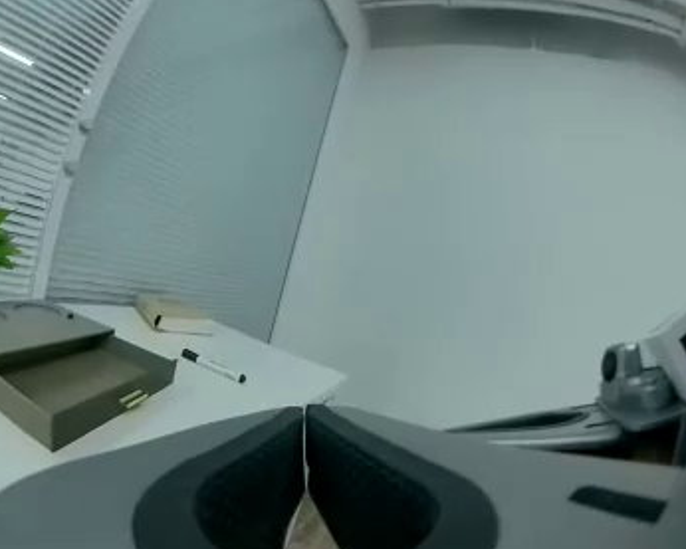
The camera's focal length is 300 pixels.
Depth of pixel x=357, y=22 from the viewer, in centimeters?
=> It's roughly 159.2 cm from the lens.
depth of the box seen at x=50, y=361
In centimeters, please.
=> About 28.8 cm from the camera.
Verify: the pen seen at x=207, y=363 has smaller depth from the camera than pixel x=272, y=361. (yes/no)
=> Yes.
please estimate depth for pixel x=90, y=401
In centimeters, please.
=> 22.2 cm, roughly.
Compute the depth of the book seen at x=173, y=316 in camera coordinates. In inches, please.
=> Around 25.6 in.
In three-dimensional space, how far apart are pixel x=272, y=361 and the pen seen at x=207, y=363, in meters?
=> approx 0.187 m
